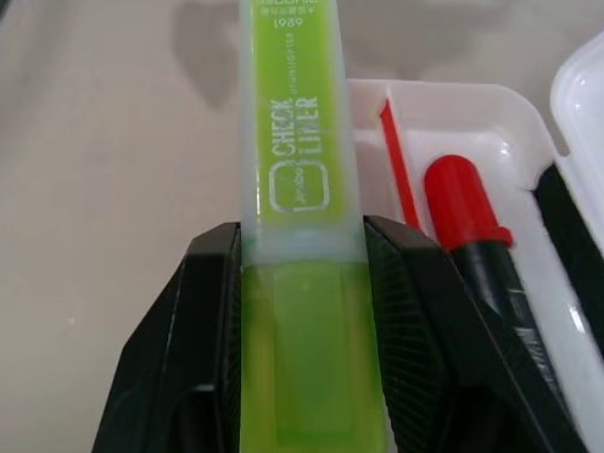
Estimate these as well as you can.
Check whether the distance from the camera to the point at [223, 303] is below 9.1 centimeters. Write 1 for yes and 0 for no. 1
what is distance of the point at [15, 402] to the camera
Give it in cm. 10.7 centimeters.
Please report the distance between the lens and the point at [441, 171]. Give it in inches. 6.4 inches.
